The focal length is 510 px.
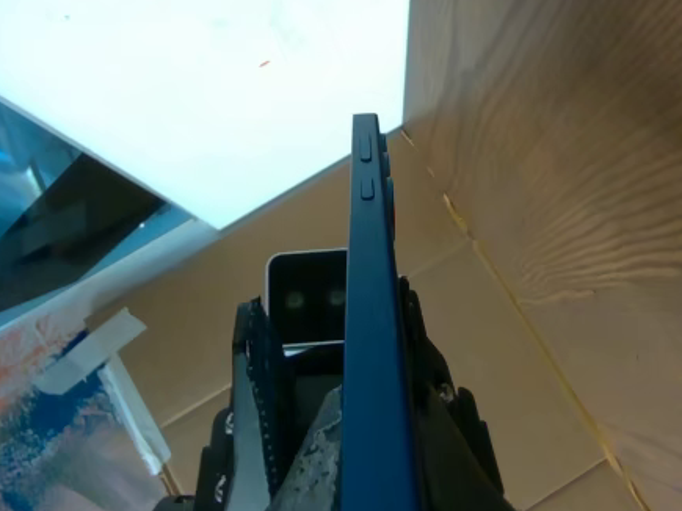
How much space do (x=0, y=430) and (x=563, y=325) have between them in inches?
32.59

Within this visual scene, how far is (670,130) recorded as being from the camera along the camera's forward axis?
0.274m

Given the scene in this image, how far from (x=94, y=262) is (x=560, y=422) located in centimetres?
78.2

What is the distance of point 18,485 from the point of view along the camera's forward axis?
0.781 metres

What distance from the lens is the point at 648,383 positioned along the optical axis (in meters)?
0.482

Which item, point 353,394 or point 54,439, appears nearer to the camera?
point 353,394

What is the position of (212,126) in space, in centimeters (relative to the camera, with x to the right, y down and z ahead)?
(-13.8, -14.0, 55.4)

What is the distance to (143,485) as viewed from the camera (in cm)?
77.4

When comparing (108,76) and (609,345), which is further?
(609,345)

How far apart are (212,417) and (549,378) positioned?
1.683ft

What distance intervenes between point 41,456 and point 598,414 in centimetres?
81.3

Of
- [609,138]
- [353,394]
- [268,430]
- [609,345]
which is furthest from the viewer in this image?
[609,345]

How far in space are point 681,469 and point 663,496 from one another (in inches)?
5.14

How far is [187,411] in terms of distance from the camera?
0.788 metres

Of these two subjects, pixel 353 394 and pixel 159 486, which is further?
pixel 159 486

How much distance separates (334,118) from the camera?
689mm

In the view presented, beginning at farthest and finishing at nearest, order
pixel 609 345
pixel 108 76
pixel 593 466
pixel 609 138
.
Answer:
pixel 593 466 > pixel 609 345 > pixel 108 76 > pixel 609 138

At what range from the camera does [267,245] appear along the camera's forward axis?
0.828m

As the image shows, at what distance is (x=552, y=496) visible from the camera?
29.00 inches

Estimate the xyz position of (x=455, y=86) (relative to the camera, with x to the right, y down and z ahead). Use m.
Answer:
(0.122, -0.179, 0.530)

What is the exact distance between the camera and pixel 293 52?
0.499 m

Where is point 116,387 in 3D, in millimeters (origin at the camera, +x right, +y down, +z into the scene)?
(-341, 202, 798)

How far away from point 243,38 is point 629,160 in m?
0.326
